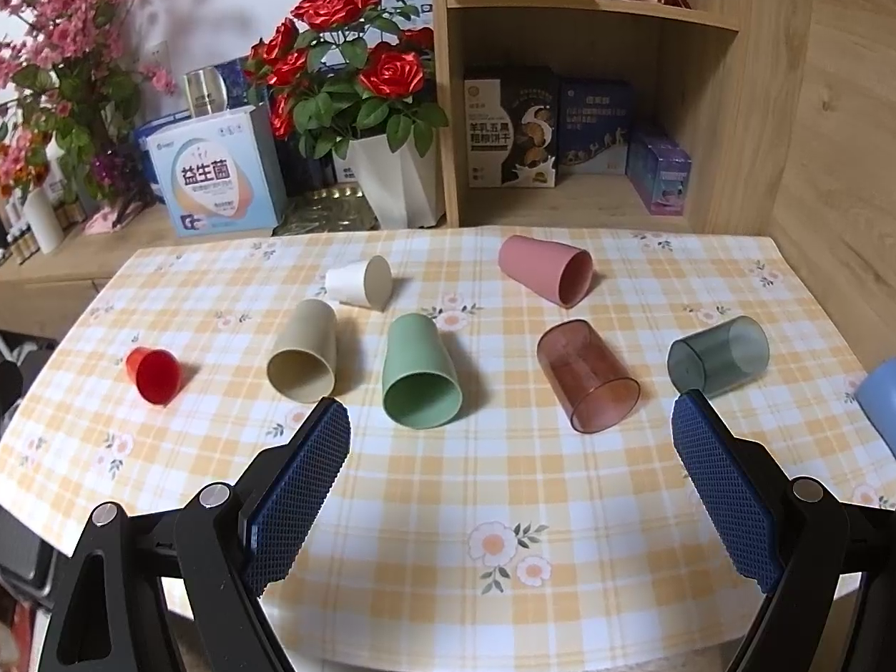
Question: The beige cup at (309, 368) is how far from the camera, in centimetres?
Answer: 44.3 centimetres

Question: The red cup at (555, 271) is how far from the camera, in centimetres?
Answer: 50.0 centimetres

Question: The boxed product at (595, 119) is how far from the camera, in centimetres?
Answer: 84.9 centimetres

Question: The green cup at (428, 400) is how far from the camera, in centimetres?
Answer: 41.4 centimetres

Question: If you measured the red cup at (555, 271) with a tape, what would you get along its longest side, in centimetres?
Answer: 12.0 centimetres

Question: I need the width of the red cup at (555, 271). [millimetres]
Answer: 65 millimetres

